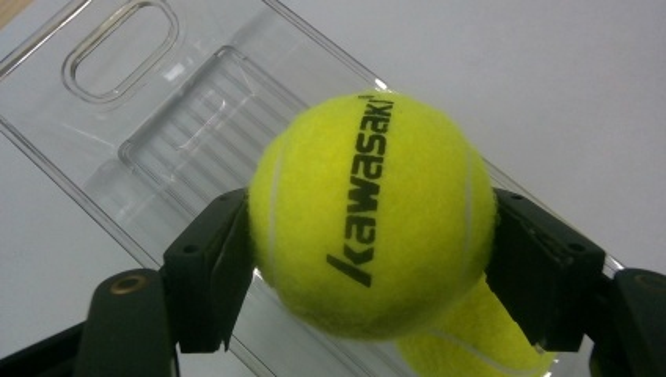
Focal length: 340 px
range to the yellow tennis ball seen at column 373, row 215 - 5.9 centimeters
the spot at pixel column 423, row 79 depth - 19.9 centimeters
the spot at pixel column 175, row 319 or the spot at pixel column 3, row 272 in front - the spot at pixel column 175, row 319
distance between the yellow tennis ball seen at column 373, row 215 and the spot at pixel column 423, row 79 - 16.3 centimeters
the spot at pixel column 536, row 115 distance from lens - 19.6 centimeters
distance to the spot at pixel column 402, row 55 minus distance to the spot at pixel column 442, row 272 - 13.8 centimeters
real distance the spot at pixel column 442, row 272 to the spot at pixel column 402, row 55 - 16.9 centimeters
